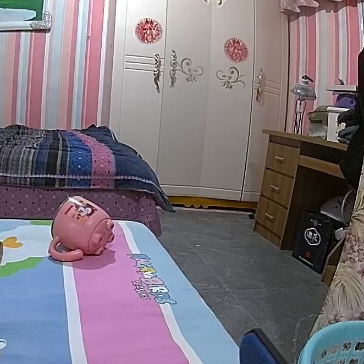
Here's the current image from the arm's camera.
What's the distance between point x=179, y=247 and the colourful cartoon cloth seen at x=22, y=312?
roughly 163.6 centimeters
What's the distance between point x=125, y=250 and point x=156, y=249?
roughly 5.6 centimeters
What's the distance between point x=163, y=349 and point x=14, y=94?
roughly 309.9 centimeters
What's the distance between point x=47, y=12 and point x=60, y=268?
roughly 309.6 centimeters
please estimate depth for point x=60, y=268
roughly 42.3 centimeters
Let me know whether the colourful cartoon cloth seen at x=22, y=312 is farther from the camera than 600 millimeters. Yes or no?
no
